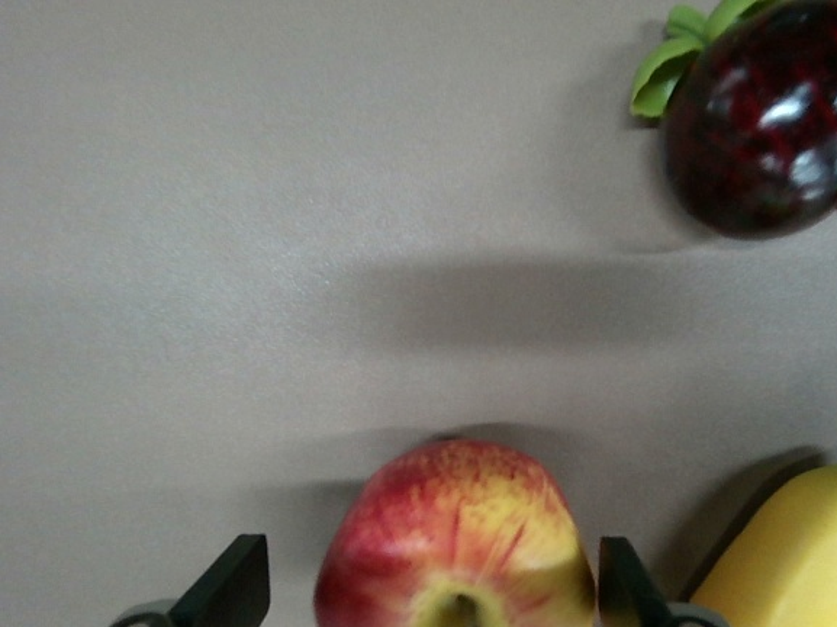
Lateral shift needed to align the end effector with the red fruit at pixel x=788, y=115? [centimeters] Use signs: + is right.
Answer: +8.7
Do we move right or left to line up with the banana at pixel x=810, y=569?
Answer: right
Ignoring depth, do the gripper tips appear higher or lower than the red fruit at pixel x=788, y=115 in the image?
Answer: lower
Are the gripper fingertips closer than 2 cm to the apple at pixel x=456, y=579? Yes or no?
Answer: no
